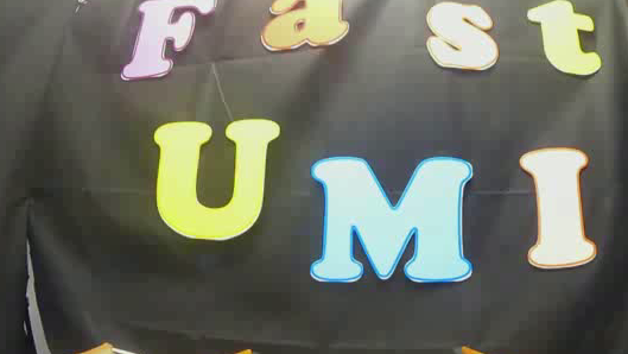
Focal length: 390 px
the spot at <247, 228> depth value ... 83.0 centimetres
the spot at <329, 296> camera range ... 76.6 centimetres
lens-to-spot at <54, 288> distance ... 90.7 centimetres
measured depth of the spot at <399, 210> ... 77.8 centimetres
